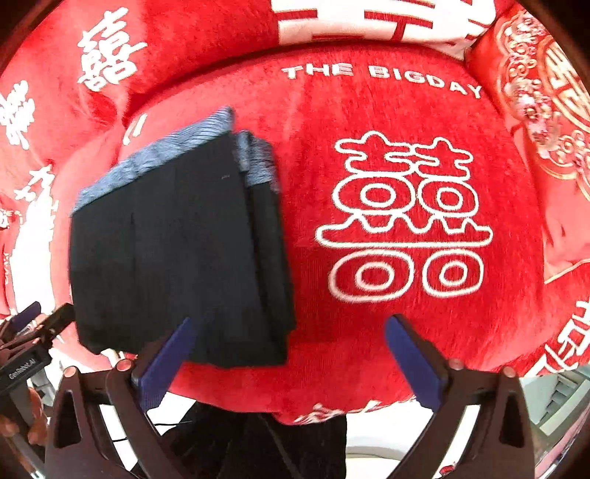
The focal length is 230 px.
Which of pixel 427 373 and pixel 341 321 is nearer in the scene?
pixel 427 373

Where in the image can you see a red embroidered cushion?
[546,111]

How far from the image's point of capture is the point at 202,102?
9.97 inches

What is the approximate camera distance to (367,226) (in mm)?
196

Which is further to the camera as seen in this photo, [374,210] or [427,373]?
[374,210]

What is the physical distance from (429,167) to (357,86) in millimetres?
134

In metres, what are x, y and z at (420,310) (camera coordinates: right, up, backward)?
(0.119, -0.054, -0.176)

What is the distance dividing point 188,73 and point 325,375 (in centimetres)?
44.3

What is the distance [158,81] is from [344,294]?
0.407 meters

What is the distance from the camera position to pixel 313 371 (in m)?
0.196

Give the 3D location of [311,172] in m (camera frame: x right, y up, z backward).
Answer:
(0.021, 0.077, -0.212)

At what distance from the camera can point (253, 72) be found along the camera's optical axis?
0.245 metres

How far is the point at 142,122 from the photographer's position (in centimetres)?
27.2

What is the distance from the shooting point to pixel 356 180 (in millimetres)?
204

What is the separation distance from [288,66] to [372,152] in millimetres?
181

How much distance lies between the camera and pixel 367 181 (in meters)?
0.202

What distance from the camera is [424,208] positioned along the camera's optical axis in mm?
187
